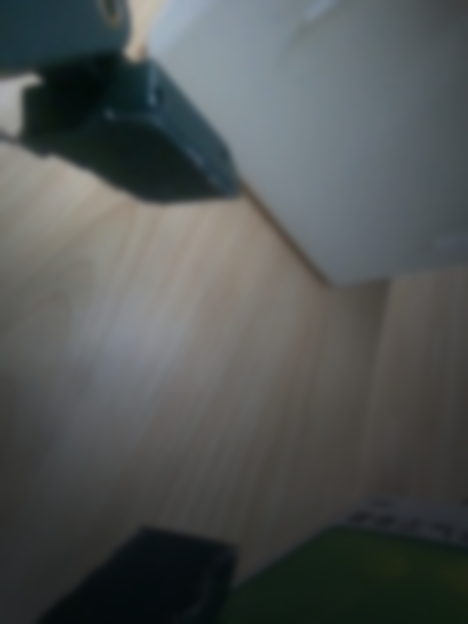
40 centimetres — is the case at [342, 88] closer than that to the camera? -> Yes
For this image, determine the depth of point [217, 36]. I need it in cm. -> 14.4 centimetres
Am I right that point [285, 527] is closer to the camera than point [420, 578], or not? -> No
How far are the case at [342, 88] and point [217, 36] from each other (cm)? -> 4.6 centimetres
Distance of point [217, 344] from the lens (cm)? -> 17.6 centimetres
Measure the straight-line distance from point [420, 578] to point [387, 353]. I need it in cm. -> 16.2 centimetres
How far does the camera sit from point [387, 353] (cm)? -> 29.1 centimetres
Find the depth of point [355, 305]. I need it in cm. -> 26.8 centimetres
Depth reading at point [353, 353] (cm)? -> 25.8 centimetres
